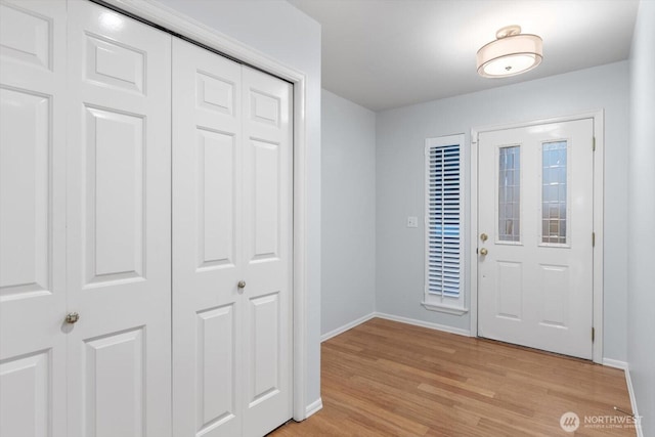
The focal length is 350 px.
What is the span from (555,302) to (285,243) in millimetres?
2671

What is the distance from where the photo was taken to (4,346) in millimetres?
1114

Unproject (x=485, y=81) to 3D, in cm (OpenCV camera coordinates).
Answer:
(151, -131, 331)

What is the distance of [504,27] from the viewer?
7.68 ft

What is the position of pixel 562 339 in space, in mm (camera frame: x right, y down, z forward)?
(2141, 1101, 3150)

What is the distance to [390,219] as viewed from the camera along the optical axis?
14.0 ft

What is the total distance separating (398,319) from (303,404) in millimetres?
2258

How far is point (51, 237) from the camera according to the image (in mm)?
1219

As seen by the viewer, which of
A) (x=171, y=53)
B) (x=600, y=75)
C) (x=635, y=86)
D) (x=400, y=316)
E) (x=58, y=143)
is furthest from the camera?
(x=400, y=316)

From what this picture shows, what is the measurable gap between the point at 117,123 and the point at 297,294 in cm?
132

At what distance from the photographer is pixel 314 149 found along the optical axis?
2.23 m

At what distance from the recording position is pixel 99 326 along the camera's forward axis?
4.36ft

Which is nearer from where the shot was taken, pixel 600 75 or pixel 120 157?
pixel 120 157

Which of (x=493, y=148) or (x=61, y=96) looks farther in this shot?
(x=493, y=148)

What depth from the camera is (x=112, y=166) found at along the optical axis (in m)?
1.37

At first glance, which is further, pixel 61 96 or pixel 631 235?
pixel 631 235

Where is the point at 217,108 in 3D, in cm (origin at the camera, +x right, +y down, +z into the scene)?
(-55, -55, 174)

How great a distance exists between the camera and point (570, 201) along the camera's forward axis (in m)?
3.10

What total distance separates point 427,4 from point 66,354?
2.52 meters

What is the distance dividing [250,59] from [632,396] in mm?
3272

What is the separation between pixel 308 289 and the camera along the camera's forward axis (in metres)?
2.20

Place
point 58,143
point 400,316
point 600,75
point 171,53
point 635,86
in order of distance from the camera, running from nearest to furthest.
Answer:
point 58,143 → point 171,53 → point 635,86 → point 600,75 → point 400,316

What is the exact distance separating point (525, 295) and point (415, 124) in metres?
2.16
